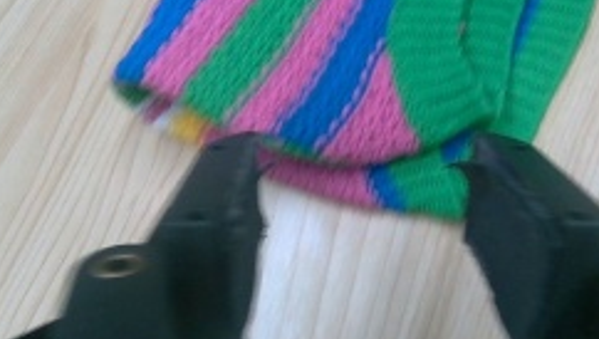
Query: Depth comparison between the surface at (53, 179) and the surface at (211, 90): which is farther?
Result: the surface at (53, 179)
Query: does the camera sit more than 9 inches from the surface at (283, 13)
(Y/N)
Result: N
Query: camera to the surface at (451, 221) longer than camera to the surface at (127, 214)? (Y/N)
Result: N
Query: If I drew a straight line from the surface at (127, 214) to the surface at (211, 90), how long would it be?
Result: 2.4 inches
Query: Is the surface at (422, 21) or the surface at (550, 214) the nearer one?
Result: the surface at (550, 214)
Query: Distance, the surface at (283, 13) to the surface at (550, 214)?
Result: 4.8 inches
